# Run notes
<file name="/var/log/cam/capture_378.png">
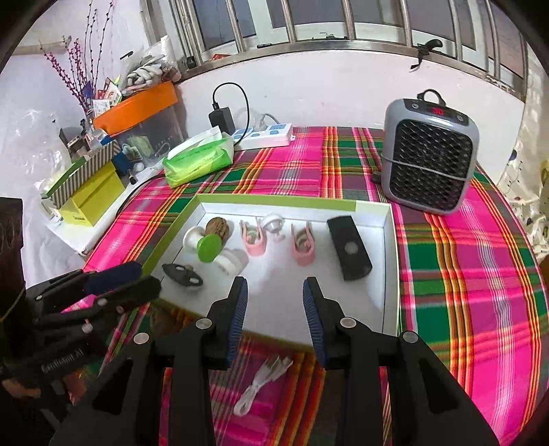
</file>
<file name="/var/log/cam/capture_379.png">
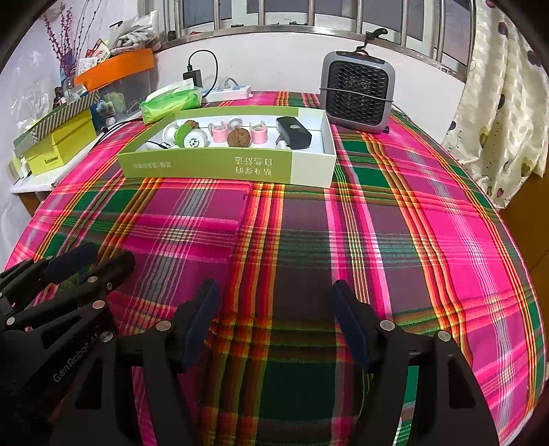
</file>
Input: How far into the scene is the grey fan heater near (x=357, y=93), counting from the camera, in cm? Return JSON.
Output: {"answer_cm": 25.0}
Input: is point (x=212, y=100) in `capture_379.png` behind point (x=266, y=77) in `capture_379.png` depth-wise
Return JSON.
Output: {"answer": false}
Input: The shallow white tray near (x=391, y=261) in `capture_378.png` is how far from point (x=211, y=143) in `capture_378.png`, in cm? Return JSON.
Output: {"answer_cm": 35.5}
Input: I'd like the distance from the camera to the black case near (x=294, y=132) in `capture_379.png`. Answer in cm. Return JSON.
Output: {"answer_cm": 22.7}
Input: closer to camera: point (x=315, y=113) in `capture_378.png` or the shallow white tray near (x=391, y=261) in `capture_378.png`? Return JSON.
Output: {"answer": "shallow white tray near (x=391, y=261) in `capture_378.png`"}
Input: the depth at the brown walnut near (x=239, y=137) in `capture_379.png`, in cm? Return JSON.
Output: {"answer_cm": 22.4}
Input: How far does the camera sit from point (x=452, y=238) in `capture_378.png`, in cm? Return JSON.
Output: {"answer_cm": 18.2}
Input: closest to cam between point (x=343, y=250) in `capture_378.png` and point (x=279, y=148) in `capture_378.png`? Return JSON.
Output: {"answer": "point (x=343, y=250) in `capture_378.png`"}
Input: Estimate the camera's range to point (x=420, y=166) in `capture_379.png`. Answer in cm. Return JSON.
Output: {"answer_cm": 23.6}
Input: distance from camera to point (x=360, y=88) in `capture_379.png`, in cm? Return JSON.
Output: {"answer_cm": 24.6}
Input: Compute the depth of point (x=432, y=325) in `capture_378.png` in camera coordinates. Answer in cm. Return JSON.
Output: {"answer_cm": 13.2}
